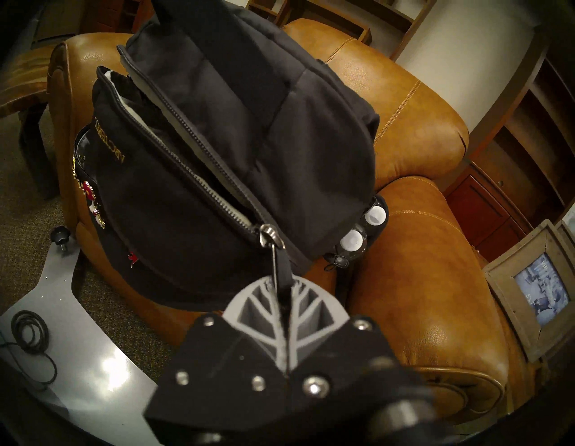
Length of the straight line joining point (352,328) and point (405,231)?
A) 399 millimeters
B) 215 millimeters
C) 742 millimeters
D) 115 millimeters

A)

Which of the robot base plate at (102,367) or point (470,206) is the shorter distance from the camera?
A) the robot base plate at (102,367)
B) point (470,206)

A)

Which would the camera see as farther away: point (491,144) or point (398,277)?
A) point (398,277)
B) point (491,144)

B)

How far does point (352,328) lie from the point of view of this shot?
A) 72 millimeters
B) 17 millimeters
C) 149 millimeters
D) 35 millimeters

A)

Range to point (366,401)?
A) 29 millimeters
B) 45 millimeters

B)

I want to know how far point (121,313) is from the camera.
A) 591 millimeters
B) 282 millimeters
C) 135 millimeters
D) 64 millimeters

A)

